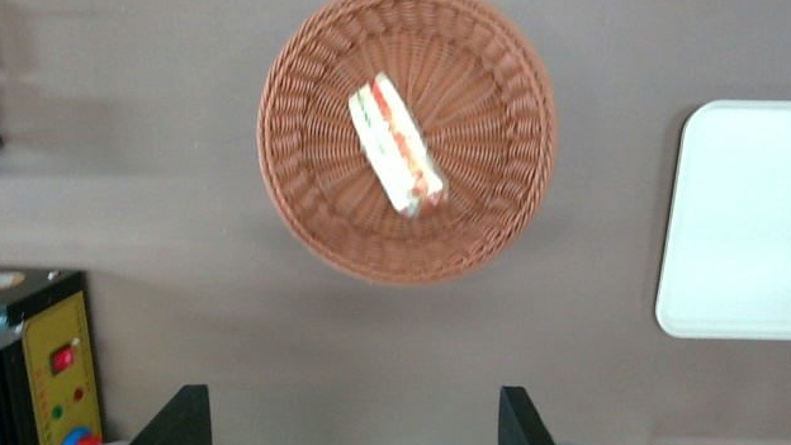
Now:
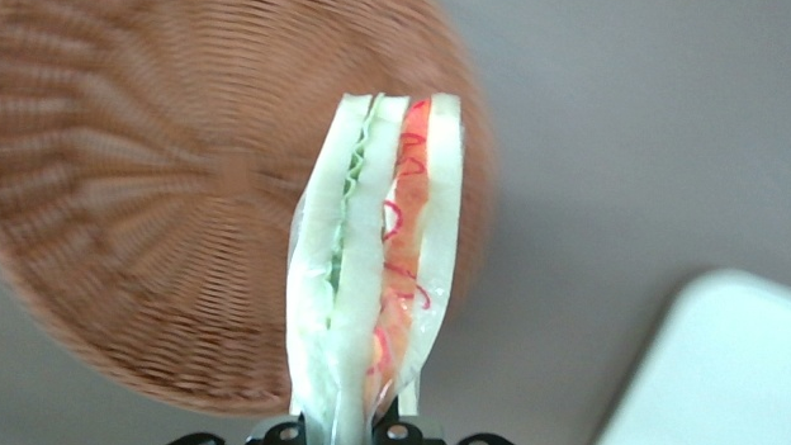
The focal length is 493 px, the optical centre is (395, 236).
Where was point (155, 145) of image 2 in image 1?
[353, 141]
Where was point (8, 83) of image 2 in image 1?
[279, 128]
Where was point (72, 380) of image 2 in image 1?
[331, 308]
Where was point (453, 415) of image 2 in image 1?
[571, 253]
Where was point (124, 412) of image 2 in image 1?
[367, 319]
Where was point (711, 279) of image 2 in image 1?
[702, 113]
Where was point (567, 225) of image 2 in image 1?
[604, 109]
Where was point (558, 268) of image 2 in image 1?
[607, 137]
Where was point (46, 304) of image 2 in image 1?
[326, 247]
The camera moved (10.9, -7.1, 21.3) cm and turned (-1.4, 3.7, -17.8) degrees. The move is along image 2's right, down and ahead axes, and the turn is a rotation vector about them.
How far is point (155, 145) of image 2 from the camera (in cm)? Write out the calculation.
Same point in image 1: (353, 141)
Lens distortion: small
Without the rotation = (353, 141) rotated by (1.4, -3.7, 17.8) degrees = (354, 115)
Parallax in x = 354 - 155 = 199 px
Pixels from centre = 354 - 395 = -41 px
Depth = (focal length × move right - pixels from centre × move ahead) / parallax = (493 × 10.9 - (-41) × 21.3) / 199 = (5373.7 - (-873.3)) / 199 = 6247 / 199 = 31.4 cm
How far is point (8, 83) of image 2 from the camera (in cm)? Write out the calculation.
Same point in image 1: (279, 128)
Lens distortion: small
Without the rotation = (279, 128) rotated by (1.4, -3.7, 17.8) degrees = (286, 78)
Parallax in x = 286 - 8 = 278 px
Pixels from centre = 286 - 395 = -109 px
Depth = (focal length × move right - pixels from centre × move ahead) / parallax = (493 × 10.9 - (-109) × 21.3) / 278 = (5373.7 - (-2321.7)) / 278 = 7695.4 / 278 = 27.7 cm
